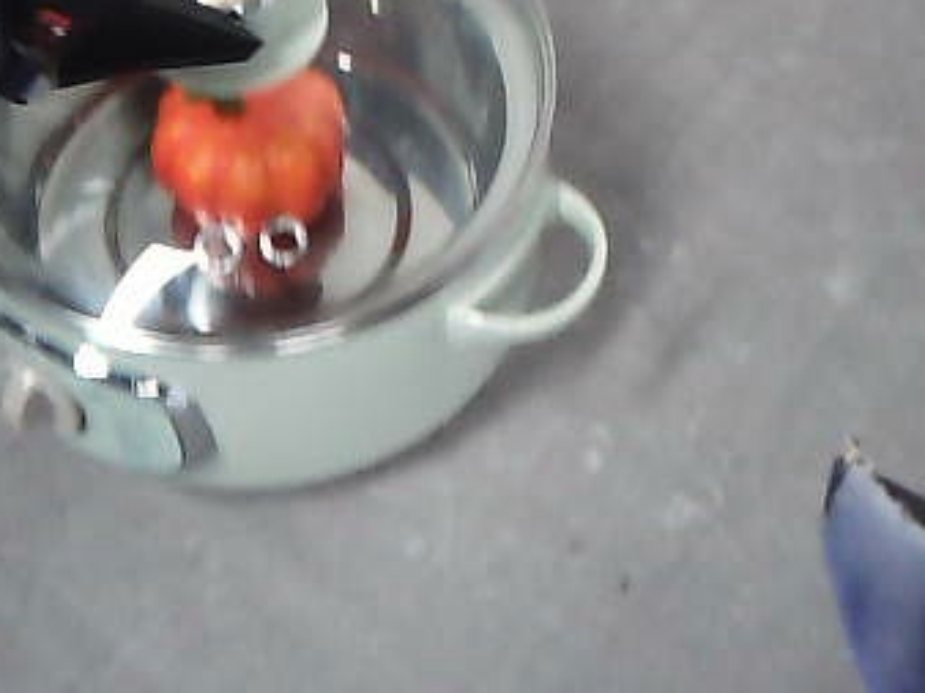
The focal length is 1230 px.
Which of the orange-red pumpkin at (250,152) or the lid at (422,36) would a right-to-left scan of the image pass over second?
Answer: the orange-red pumpkin
For the orange-red pumpkin at (250,152) to be kept by the crop, which half of the frame should be trimmed off, right or left?
Answer: right
